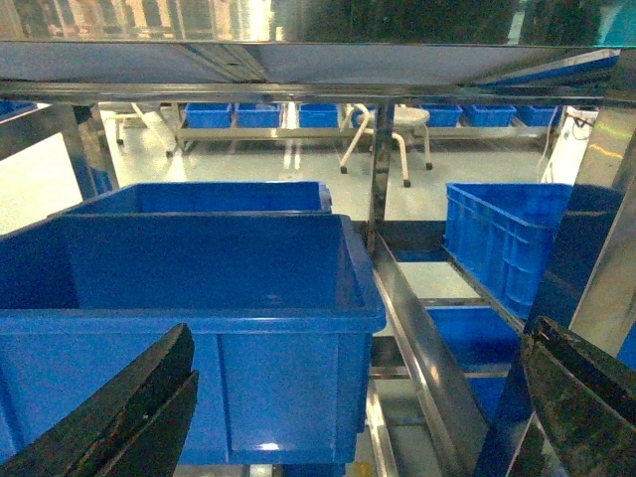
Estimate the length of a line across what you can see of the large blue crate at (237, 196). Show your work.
Actual size ≈ 48.6 cm
Edges: (94, 198), (330, 196)
Size in the image = √((330 - 94)² + (198 - 196)²) = 236 px
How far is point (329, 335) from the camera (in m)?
0.33
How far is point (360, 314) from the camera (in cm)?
32.3
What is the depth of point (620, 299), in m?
0.22
